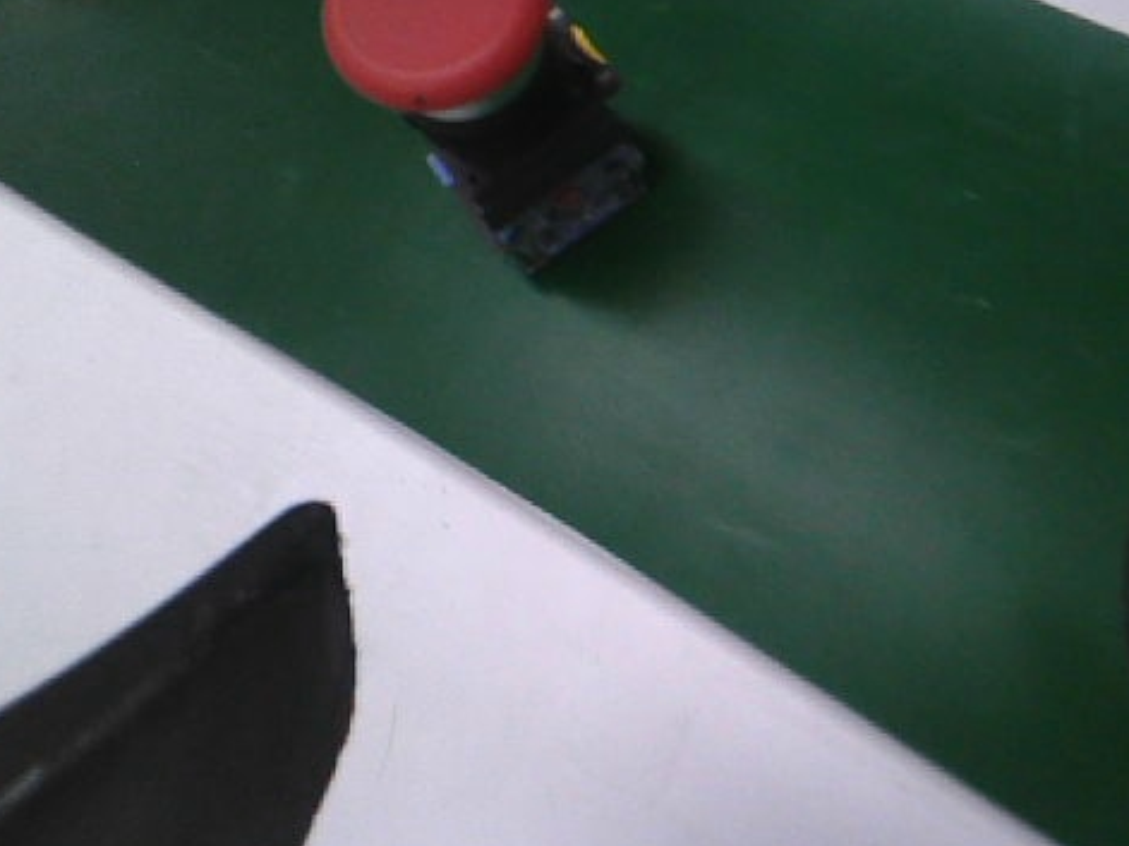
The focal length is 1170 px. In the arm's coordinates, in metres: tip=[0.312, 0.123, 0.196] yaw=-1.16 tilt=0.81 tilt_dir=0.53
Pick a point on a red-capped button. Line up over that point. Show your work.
Red-capped button: at (437, 1)
Spot straight below the gripper: (823, 686)
Offset right in the picture ~ -0.048 m
Offset up in the picture ~ 0.094 m
Picture right, in the arm's axes = (cos(yaw), sin(yaw)) = (cos(-1.16), sin(-1.16)) = (0.399, -0.917)
Picture up, in the arm's axes = (-sin(yaw), cos(yaw)) = (0.917, 0.399)
Move = offset right * picture right + offset up * picture up = -0.048 * (0.399, -0.917) + 0.094 * (0.917, 0.399) = (0.067, 0.082) m
Goal = tip + move = (0.312, 0.123) + (0.067, 0.082) = (0.379, 0.205) m
Distance to move = sqrt(0.067**2 + 0.082**2) = 0.106 m
Lined up already (within 0.02 m)? 0.106 >= 0.02, so no
